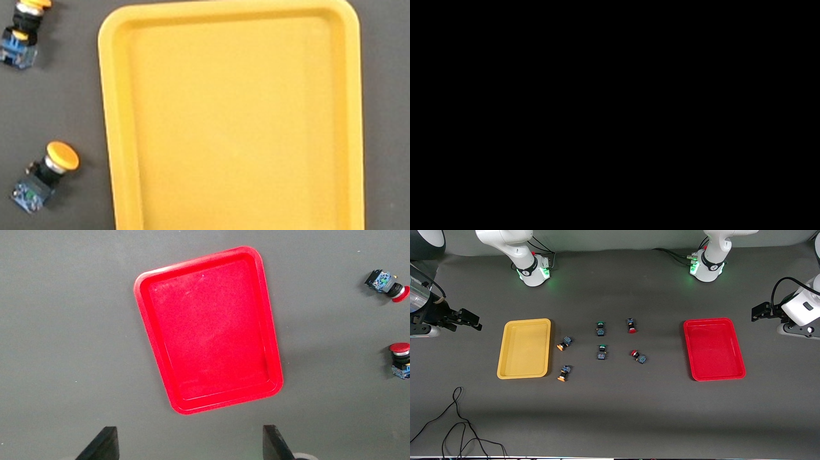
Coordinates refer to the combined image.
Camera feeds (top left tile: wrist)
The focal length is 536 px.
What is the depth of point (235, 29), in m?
0.568
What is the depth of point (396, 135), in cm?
57.7
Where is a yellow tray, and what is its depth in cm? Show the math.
Pixel: (230, 150)
Opposite edges: (109, 159), (363, 146)
Apparent size = sqrt((363 - 109)^2 + (159 - 146)^2) = 254 px
Actual size: about 26.7 cm
Distance from the camera = focal length * actual size / apparent size = 536 * 26.7 / 254 = 56.3 cm
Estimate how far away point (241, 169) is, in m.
0.591
